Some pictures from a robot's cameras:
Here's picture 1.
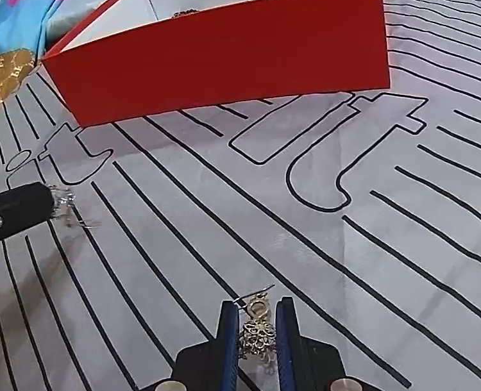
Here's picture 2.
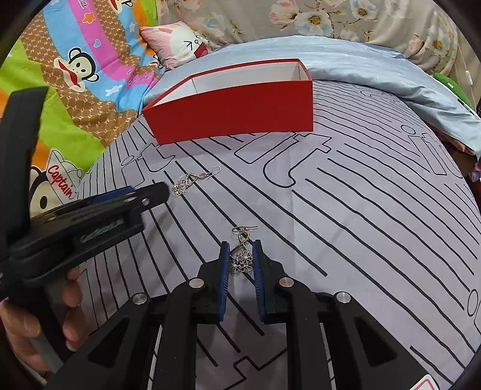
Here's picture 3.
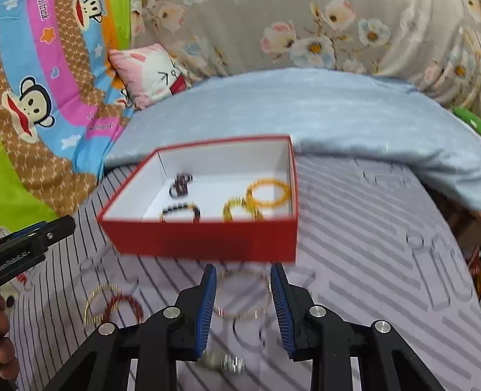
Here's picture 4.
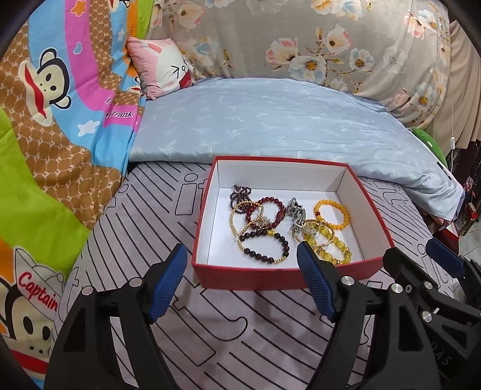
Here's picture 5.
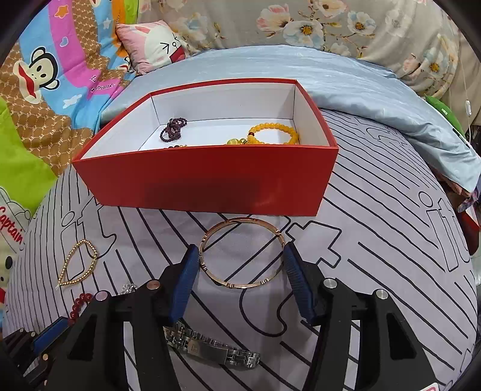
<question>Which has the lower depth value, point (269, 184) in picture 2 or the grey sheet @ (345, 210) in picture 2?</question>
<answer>the grey sheet @ (345, 210) in picture 2</answer>
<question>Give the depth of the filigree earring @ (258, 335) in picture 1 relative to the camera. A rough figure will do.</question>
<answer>0.14 m</answer>
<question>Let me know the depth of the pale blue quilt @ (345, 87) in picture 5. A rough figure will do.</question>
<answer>0.30 m</answer>
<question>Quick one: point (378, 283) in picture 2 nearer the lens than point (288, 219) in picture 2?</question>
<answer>yes</answer>
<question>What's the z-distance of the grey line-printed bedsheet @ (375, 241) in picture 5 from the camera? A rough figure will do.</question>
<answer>0.12 m</answer>
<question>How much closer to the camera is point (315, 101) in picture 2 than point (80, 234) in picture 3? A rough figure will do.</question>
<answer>0.05 m</answer>
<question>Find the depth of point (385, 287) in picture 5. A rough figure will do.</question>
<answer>0.10 m</answer>
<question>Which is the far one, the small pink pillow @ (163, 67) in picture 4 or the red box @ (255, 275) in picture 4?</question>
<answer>the small pink pillow</answer>
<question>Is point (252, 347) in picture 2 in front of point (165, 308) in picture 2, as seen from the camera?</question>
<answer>no</answer>
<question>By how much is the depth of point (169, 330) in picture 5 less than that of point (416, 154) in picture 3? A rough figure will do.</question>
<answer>0.23 m</answer>
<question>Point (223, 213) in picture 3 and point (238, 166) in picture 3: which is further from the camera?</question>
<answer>point (238, 166) in picture 3</answer>
